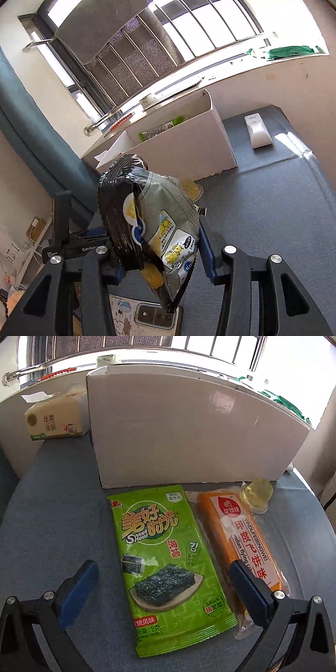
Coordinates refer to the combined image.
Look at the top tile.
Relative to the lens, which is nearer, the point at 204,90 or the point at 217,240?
the point at 217,240

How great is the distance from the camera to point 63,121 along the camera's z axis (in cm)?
75.4

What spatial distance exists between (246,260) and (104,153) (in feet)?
1.923

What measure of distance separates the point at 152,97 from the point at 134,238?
2.646ft

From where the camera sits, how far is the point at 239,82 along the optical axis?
0.378 metres

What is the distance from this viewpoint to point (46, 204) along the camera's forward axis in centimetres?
85.1

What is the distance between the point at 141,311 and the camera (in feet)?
0.471

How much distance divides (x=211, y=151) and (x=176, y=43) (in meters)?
0.793

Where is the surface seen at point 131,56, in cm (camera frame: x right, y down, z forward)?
(-21.3, -67.8, 77.0)

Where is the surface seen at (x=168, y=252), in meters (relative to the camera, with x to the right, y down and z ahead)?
(0.001, 0.047, 0.081)

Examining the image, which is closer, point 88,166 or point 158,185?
point 158,185

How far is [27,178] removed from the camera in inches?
30.32

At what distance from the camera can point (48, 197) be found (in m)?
0.869

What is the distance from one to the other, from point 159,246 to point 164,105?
1.586 ft

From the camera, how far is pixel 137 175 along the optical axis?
0.084 meters

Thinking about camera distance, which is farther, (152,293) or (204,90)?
(204,90)

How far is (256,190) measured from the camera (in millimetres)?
217
